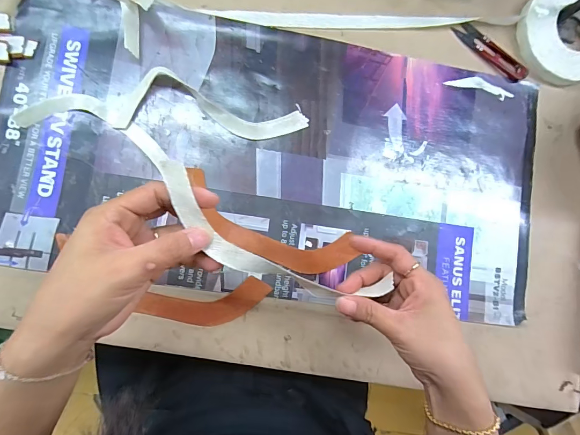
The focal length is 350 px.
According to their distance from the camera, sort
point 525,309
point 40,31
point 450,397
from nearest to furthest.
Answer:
1. point 450,397
2. point 40,31
3. point 525,309

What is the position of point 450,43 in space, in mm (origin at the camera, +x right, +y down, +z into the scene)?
(188, -205, 417)

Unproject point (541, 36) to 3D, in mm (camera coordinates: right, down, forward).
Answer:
(290, -209, 413)

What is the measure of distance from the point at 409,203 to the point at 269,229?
0.526 ft

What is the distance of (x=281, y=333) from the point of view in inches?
14.28

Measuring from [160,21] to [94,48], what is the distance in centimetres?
7.4

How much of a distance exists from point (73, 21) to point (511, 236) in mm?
531

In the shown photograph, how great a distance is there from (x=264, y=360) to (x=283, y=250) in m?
0.114

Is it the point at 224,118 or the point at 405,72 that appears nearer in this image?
the point at 224,118

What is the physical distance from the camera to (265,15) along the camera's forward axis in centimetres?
38.7

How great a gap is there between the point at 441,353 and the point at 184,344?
236 millimetres

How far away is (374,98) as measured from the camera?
1.305ft

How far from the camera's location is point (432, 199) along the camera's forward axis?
398 millimetres

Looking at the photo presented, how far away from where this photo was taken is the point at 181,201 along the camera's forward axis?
0.234m

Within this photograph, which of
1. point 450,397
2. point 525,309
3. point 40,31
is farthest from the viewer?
point 525,309

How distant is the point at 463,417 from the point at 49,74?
488mm

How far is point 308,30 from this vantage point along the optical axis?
0.391 m

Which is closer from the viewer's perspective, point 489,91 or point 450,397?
point 450,397

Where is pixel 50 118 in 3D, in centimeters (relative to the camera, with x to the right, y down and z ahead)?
(-24.4, -10.1, 34.8)

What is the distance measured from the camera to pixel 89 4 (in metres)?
0.358

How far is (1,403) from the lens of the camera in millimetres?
210

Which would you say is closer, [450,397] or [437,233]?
[450,397]

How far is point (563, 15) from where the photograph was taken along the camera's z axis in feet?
1.355
